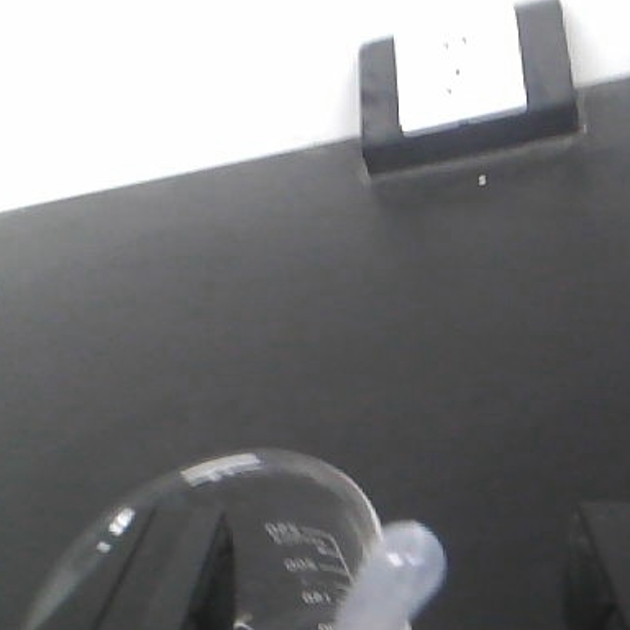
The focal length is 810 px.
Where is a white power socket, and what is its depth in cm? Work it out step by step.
Location: (458, 69)
Endpoints: (397, 83), (521, 55)
Size in the image = sqrt((521 - 397)**2 + (83 - 55)**2) = 127 px
True size ~ 8.5 cm
Depth = focal length * true size / size in the image = 810 * 8.5 / 127 = 54.2 cm
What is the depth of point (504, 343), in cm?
37.4
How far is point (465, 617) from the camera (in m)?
0.259
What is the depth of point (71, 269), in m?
0.577
